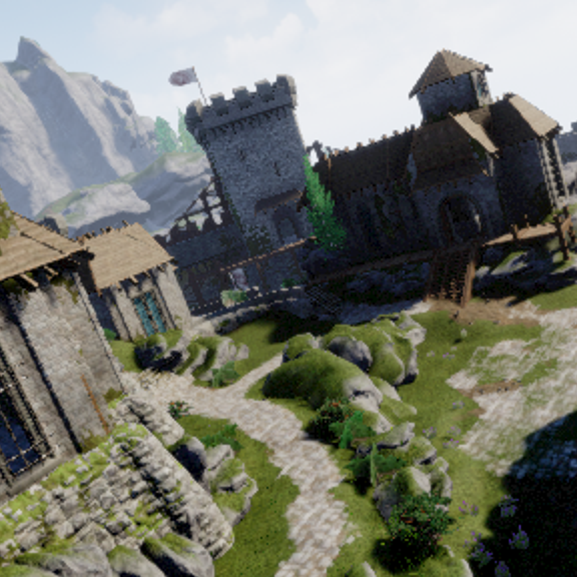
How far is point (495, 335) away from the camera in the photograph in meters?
37.2

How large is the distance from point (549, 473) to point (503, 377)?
30.8ft

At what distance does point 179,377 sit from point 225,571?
65.9 feet

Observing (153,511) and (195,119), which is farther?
(195,119)

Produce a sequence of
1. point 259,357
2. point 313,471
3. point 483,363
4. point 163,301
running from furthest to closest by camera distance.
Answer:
point 163,301 > point 259,357 > point 483,363 > point 313,471

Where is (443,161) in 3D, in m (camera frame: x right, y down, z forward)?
(11.59, -9.31, 46.31)

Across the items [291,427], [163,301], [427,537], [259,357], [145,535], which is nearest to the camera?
[427,537]

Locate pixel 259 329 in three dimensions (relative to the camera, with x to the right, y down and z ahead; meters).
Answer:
(-1.97, 3.22, 50.14)

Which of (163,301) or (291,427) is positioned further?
(163,301)

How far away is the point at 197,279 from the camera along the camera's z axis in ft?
231

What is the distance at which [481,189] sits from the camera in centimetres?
4535

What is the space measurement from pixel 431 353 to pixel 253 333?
1672cm

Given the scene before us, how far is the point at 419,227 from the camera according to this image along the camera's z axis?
2054 inches

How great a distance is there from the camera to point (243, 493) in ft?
79.6

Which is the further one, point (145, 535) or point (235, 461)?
point (235, 461)

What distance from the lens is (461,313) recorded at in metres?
40.4

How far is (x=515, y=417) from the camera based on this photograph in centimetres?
2722

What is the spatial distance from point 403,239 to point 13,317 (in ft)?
127

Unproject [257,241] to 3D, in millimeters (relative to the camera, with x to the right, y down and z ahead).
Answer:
(-3033, -5173, 72567)

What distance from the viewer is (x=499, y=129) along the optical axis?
46424 mm

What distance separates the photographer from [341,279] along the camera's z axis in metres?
51.5

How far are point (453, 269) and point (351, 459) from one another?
23236 millimetres

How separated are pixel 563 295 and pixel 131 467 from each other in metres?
30.0
